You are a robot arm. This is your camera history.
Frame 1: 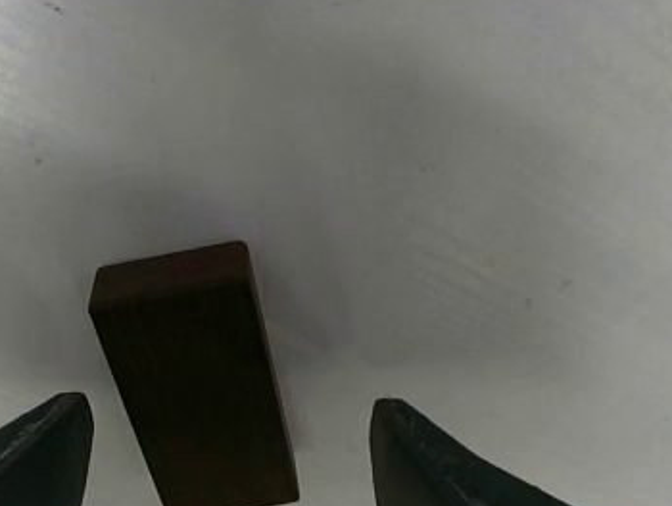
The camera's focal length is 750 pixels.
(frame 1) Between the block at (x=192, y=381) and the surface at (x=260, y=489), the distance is 3.4 cm.
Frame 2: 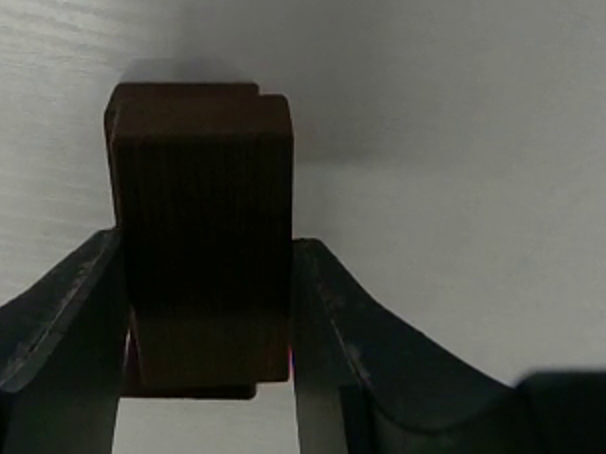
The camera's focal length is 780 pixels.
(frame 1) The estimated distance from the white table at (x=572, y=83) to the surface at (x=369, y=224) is 4.3 cm.
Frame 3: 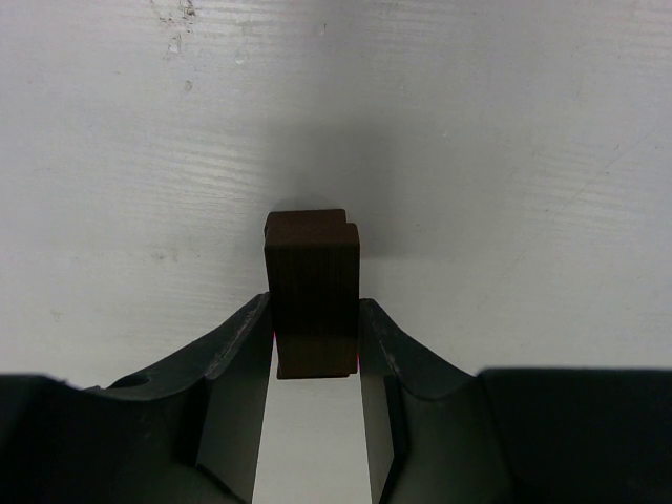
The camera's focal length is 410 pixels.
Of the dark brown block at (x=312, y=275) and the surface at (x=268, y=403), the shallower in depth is the dark brown block at (x=312, y=275).
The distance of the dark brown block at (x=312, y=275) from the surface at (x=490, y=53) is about 9.1 cm.
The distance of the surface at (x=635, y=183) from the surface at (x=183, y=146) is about 16.7 cm.
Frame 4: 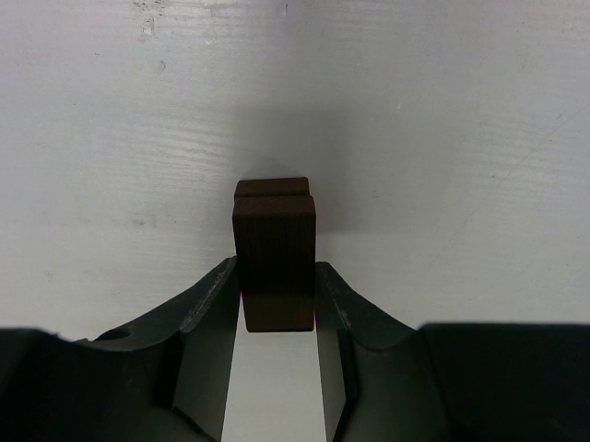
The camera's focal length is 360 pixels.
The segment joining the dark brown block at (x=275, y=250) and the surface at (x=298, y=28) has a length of 7.8 cm.
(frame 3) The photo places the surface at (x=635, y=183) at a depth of 15.3 cm.
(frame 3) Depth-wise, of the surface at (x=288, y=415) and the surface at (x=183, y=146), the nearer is the surface at (x=183, y=146).
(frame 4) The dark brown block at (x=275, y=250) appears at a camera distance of 13.4 cm.
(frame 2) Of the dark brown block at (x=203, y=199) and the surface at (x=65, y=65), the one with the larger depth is the surface at (x=65, y=65).
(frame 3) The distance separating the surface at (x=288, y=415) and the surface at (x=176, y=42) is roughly 17.7 cm.
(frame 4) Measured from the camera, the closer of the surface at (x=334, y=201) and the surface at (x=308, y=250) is the surface at (x=308, y=250).
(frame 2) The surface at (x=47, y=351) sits 8.8 cm from the camera.
